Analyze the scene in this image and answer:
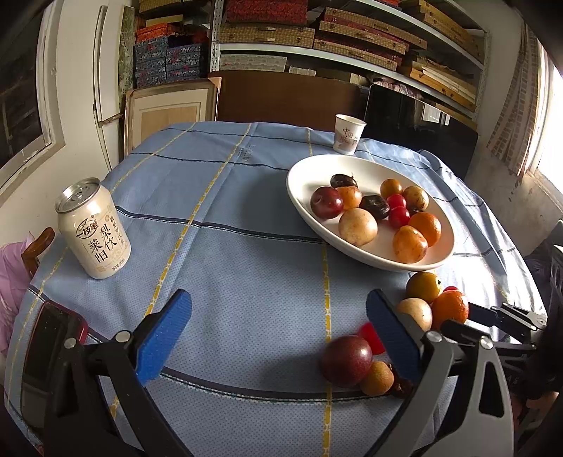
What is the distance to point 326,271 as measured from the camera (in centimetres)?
21.5

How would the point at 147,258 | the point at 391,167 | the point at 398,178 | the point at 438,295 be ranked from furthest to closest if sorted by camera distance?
the point at 391,167 → the point at 398,178 → the point at 147,258 → the point at 438,295

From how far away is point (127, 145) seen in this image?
3.606ft

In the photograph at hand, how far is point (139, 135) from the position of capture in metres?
1.075

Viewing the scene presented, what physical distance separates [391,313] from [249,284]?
138 mm

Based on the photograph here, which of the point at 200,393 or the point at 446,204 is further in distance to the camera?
the point at 446,204

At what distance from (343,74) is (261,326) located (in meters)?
1.420

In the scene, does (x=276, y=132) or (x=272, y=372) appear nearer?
(x=272, y=372)

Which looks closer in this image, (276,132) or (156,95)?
(276,132)

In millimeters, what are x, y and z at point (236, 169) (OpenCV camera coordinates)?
(-71, -105, 349)

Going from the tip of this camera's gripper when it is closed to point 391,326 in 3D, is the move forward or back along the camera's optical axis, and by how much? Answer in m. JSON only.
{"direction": "back", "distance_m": 0.050}

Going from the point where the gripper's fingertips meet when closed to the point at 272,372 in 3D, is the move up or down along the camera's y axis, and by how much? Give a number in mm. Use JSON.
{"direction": "down", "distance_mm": 71}

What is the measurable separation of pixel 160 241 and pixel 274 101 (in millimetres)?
1166

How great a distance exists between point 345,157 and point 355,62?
1.086 metres

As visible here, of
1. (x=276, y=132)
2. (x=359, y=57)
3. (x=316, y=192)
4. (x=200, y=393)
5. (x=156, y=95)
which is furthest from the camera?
(x=156, y=95)

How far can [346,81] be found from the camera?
1038 mm

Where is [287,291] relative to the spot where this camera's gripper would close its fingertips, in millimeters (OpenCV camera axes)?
(9, 20, 64)

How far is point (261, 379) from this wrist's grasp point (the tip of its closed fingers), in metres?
0.076

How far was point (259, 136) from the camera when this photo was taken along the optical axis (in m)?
0.487

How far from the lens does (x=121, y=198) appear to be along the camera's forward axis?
0.841ft

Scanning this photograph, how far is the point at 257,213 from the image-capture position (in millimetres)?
271

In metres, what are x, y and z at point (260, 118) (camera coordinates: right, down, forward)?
(-0.107, -0.667, 1.153)

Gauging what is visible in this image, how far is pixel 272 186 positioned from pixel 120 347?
29.1cm

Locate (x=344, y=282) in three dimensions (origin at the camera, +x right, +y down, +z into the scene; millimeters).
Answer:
(66, 51, 207)

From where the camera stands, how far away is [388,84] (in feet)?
3.327

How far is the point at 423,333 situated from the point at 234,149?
0.432 metres

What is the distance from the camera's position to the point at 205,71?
40.06 inches
